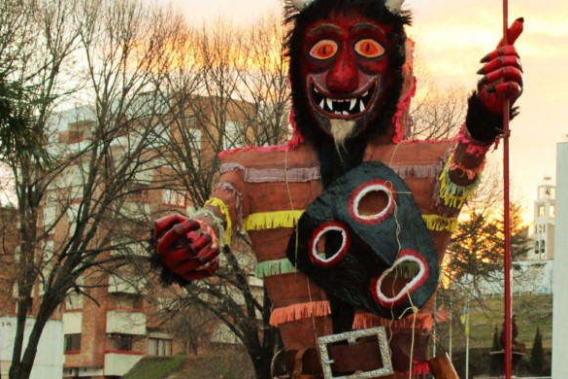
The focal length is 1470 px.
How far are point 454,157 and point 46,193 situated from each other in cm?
2252

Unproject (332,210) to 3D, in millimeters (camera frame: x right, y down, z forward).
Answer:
(337, 145, 10181)

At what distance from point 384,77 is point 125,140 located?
25728 millimetres

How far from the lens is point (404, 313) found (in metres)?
10.2

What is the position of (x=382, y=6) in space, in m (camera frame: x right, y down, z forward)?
(0.70, -1.30, 10.41)

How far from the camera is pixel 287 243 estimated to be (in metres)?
10.5

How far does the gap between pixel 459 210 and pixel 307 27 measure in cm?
169

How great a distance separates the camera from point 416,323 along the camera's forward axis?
10316mm

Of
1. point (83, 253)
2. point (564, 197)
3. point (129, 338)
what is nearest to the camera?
point (83, 253)

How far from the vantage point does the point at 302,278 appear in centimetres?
1042

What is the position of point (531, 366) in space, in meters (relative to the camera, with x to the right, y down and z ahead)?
(10.93, 7.83, 64.17)

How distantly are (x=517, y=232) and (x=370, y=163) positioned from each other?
120 feet

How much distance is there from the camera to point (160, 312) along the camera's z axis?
35176mm

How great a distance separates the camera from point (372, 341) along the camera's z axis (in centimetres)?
1011

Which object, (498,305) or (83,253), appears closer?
(83,253)

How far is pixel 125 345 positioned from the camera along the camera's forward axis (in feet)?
202

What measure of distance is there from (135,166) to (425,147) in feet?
71.1

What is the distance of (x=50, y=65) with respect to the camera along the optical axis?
98.7 feet

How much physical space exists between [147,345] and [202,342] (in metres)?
18.5

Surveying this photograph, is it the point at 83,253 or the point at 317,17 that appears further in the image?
the point at 83,253

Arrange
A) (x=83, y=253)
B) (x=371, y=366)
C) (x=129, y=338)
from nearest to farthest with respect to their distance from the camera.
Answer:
(x=371, y=366) → (x=83, y=253) → (x=129, y=338)

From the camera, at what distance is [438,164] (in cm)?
1038

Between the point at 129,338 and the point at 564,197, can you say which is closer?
the point at 564,197
